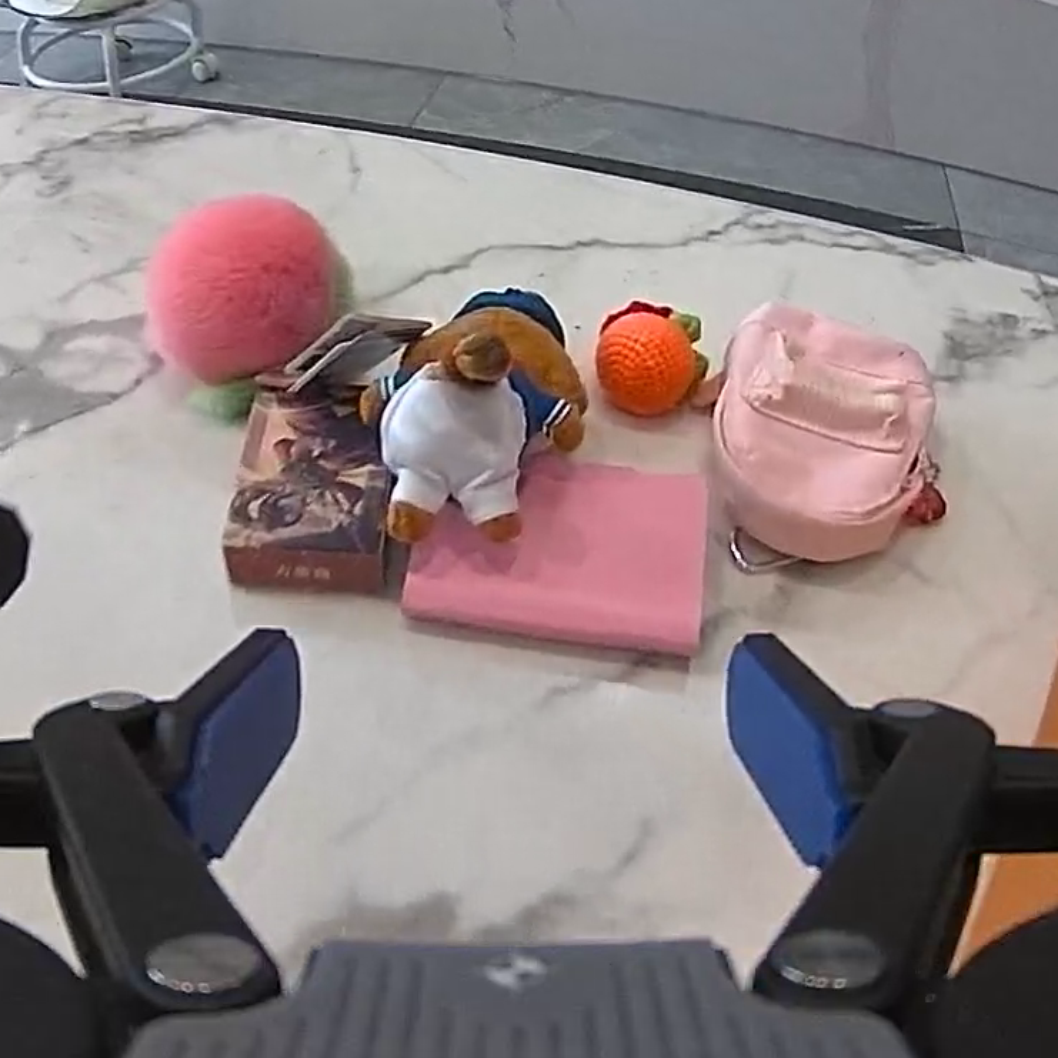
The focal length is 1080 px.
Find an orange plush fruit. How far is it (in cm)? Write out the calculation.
Location: (646, 349)
Endpoints: (651, 304), (651, 416)
Apparent size = 416 - 304 = 112 px
Real size ≈ 4.8 cm
Distance from the camera = focal length * real size / apparent size = 1080 * 4.8 / 112 = 46.3 cm
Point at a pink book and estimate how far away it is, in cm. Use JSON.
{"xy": [606, 568], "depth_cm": 38.4}
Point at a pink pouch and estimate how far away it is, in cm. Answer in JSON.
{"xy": [827, 413], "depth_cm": 41.6}
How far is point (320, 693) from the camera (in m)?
0.363
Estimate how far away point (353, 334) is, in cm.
41.6
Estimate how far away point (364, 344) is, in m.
0.412
